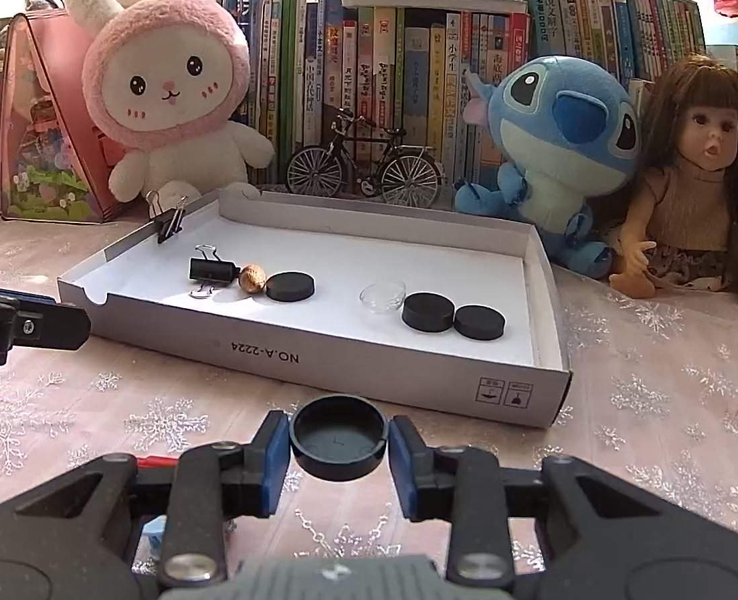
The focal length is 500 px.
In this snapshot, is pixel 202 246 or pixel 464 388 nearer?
pixel 464 388

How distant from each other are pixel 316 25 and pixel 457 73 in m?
0.170

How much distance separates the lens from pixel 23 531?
5.3cm

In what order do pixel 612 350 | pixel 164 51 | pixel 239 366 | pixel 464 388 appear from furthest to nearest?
pixel 164 51 > pixel 612 350 > pixel 239 366 > pixel 464 388

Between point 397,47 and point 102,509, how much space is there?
557 millimetres

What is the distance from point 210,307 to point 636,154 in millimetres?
381

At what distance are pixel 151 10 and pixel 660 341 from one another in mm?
502

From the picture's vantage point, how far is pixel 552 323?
0.935ft

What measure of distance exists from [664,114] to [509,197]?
16.9 centimetres

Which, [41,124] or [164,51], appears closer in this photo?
[164,51]

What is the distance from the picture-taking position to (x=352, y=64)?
0.528 m

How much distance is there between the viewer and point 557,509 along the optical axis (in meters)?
0.076

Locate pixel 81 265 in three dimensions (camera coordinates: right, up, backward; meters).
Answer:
(-0.191, 0.024, -0.294)

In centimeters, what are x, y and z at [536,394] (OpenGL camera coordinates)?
(8.2, -4.5, -22.9)

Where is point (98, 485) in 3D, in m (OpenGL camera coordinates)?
(-0.046, -0.032, -0.073)

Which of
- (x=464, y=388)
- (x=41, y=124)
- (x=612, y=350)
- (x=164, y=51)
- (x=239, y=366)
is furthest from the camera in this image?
(x=41, y=124)

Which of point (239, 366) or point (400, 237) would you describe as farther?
point (400, 237)

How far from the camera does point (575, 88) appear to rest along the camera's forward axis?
0.369 metres

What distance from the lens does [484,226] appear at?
428mm

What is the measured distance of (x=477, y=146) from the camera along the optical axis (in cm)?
54.9

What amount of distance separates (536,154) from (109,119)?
394mm

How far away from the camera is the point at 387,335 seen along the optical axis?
308 mm

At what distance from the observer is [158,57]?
380mm
